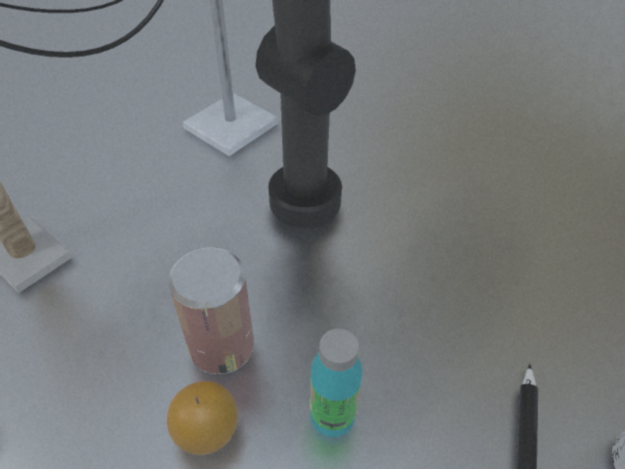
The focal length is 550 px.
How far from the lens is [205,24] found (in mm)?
1011

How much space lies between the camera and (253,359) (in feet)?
1.817

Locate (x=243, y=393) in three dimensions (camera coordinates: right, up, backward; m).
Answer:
(-0.066, -0.153, -0.529)

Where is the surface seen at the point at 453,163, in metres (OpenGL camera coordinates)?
(0.195, 0.098, -0.758)

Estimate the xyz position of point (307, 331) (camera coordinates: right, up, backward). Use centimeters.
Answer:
(-0.6, -10.2, -57.6)

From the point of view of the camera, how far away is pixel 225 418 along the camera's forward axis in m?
0.464

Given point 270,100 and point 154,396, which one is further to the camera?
point 270,100

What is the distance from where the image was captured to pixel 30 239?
2.030 feet

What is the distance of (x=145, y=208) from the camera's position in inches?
27.31

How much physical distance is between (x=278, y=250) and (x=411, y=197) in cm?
19.2

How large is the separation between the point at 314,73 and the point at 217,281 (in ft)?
0.702

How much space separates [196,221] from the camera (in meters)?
0.680

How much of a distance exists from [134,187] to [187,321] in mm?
306

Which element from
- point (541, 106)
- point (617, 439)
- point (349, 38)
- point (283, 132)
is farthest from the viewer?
point (349, 38)

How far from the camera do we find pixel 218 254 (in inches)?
19.15

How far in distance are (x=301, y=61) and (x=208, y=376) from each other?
318mm

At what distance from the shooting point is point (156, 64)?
918 mm

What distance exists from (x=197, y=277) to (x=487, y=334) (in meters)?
0.309

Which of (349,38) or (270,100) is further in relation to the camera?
(349,38)

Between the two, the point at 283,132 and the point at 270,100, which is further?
the point at 270,100

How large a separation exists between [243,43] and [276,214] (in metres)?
0.435

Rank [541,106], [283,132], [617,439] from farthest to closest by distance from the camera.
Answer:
[541,106], [283,132], [617,439]

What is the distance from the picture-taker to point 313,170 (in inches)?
24.76
